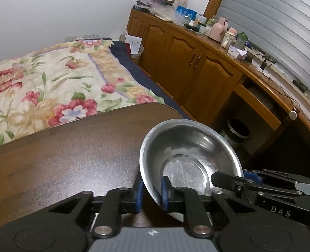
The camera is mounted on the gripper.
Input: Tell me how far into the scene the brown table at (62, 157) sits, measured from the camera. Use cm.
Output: About 17.2 cm.
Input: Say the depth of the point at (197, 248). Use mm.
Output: About 46 mm.
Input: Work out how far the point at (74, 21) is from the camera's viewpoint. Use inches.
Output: About 54.7 in.
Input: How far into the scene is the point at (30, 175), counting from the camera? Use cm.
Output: About 14.2 cm.
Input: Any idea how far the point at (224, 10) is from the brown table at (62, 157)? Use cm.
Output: About 182.3 cm.
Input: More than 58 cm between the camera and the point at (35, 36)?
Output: Yes.
